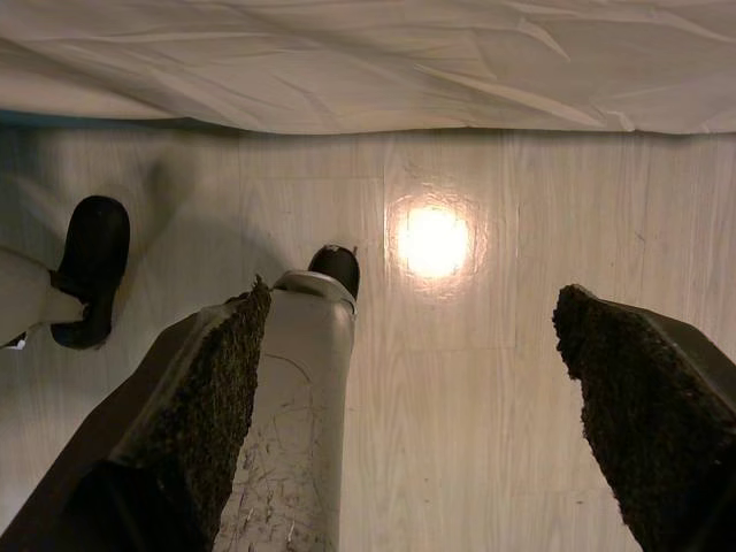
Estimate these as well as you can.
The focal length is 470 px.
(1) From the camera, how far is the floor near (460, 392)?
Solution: I'd estimate 68 centimetres.
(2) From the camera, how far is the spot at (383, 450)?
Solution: I'd estimate 68 centimetres.
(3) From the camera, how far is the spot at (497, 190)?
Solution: I'd estimate 64 centimetres.
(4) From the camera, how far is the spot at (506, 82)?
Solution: I'd estimate 32 centimetres.
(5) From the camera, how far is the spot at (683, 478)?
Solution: I'd estimate 6 centimetres.
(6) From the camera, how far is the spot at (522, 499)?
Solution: I'd estimate 71 centimetres.
